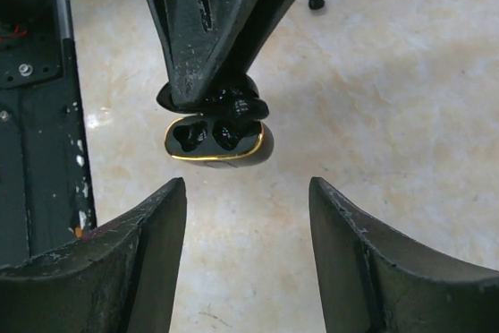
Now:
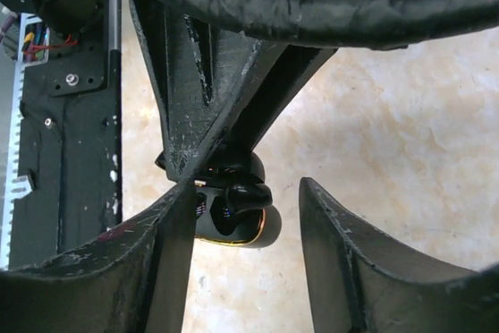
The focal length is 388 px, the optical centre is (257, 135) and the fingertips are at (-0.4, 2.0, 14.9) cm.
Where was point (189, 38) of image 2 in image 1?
out of view
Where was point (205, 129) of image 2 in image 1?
[207, 53]
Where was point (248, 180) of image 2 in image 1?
[247, 95]
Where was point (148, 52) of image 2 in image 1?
out of view
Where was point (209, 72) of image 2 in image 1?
[207, 2]
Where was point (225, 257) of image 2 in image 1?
[202, 222]
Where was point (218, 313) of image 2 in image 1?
[201, 276]
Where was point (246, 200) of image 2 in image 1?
[246, 113]
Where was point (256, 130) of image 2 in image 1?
[248, 55]
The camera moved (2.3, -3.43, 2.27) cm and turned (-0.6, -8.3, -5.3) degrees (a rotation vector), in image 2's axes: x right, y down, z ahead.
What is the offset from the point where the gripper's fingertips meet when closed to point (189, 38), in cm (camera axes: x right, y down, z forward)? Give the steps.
In image 1: out of view, so can't triangulate
Depth ≈ 14.7 cm
Right of the camera = (x - centre x) · depth / focal length = (189 - 257) · 14.7 / 388 = -2.6 cm
Down from the camera = (y - centre y) · depth / focal length = (38 - 135) · 14.7 / 388 = -3.7 cm
Offset = (right, down, depth) - fingertips = (-2.6, -3.7, 14.7) - (-0.4, 2.0, 14.9) = (-2.2, -5.7, -0.2) cm
Between the fingers? no
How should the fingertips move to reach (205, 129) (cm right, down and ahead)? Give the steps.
In image 1: (207, 53)
Lens distortion: small
Without the rotation = (207, 53) rotated by (0.6, 8.3, 5.3) degrees = (271, 48)
Parallax in y = 48 - 129 = -81 px
Pixels from centre = 48 - 135 = -87 px
Depth = (focal length · move down - pixels from centre · move ahead) / parallax = (388 · (-3.43) - (-87) · 2.27) / (-81) = (-1330.84 - (-197.49)) / (-81) = -1133.35 / (-81) = 14.0 cm
Right of the camera = (x - centre x) · depth / focal length = (205 - 257) · 14.0 / 388 = -1.9 cm
Down from the camera = (y - centre y) · depth / focal length = (129 - 135) · 14.0 / 388 = -0.2 cm
Offset = (right, down, depth) - fingertips = (-1.9, -0.2, 14.0) - (-0.4, 2.0, 14.9) = (-1.5, -2.2, -0.9) cm
Between the fingers? no
